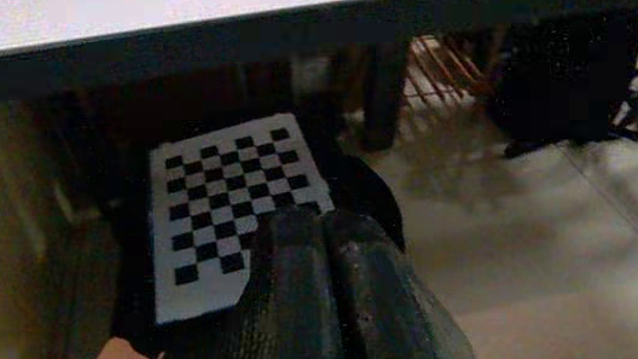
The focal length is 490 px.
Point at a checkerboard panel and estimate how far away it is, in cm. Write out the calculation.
Position in the image: (232, 209)
Edge pixels: (150, 238), (329, 189)
Size in the image = sqrt((329 - 150)^2 + (238 - 189)^2) = 186 px
True size: about 28.3 cm
Depth = focal length * true size / size in the image = 490 * 28.3 / 186 = 74.6 cm
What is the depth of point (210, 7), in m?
0.159
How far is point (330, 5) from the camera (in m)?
0.155
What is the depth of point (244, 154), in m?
0.851
